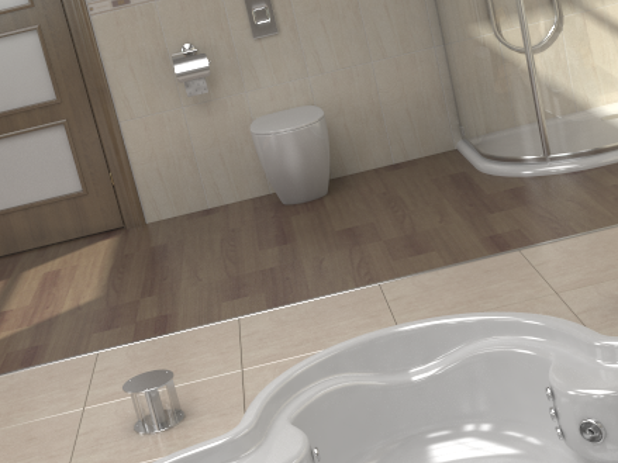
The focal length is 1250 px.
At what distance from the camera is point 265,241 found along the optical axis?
518 centimetres

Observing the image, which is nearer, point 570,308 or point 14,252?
point 570,308

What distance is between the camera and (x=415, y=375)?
382 cm

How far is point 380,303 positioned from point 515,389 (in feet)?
2.01

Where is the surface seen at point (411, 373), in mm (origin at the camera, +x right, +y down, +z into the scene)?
(316, 437, 3839)

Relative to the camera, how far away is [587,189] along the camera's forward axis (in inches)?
191

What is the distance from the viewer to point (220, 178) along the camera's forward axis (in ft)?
19.4

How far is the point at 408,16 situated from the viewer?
5794 mm

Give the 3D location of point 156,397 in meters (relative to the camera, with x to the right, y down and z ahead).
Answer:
(-0.43, 0.47, 3.53)

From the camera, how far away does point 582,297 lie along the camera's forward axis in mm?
3774

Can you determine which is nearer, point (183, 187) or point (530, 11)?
point (530, 11)

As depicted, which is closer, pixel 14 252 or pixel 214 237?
pixel 214 237

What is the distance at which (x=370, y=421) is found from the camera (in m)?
3.80

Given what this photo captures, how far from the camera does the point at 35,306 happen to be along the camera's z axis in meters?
5.04

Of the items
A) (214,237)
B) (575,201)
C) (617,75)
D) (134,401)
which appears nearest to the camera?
(134,401)

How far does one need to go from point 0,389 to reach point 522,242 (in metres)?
1.86

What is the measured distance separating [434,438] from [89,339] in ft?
4.43

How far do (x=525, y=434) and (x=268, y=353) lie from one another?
83 cm

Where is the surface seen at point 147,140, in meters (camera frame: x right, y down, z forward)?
(-0.76, -0.43, 5.85)

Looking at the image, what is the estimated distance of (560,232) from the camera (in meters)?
4.41

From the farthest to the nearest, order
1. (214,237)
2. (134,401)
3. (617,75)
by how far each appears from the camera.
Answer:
(214,237) → (617,75) → (134,401)

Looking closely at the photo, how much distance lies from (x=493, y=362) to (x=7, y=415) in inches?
59.9

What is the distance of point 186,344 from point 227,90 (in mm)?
1935
